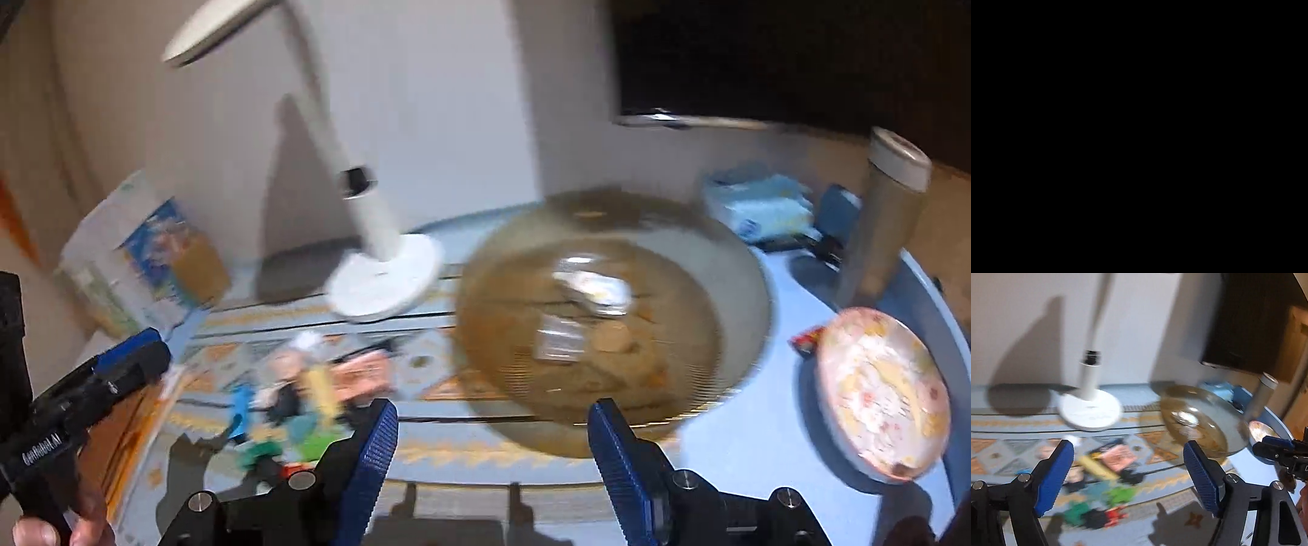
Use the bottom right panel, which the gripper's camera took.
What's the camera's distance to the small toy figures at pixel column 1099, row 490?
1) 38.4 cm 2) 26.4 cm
2
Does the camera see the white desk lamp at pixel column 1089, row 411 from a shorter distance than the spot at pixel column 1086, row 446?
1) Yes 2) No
2
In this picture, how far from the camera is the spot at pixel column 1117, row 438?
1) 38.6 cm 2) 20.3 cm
1
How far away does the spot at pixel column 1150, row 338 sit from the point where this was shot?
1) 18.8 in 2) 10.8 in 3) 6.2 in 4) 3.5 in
1
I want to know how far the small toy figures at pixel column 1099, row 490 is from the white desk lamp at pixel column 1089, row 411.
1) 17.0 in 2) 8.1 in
2
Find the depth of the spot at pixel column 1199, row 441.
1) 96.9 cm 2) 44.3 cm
2
